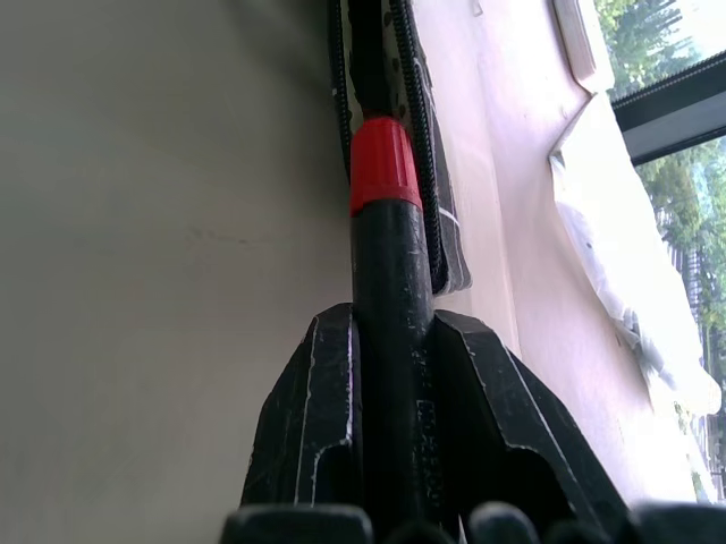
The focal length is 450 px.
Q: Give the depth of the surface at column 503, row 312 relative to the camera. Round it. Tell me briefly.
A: Maybe 26 cm.
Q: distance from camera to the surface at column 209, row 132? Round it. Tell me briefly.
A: Maybe 15 cm.
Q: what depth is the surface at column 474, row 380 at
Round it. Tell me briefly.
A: Roughly 7 cm from the viewpoint.
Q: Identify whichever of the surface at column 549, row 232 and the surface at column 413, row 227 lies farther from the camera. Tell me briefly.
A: the surface at column 549, row 232
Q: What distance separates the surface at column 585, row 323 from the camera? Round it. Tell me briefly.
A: 35 cm or so.
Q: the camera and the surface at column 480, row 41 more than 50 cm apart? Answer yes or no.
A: no
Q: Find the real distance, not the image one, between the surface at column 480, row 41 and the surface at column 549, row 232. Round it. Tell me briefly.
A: ~15 cm
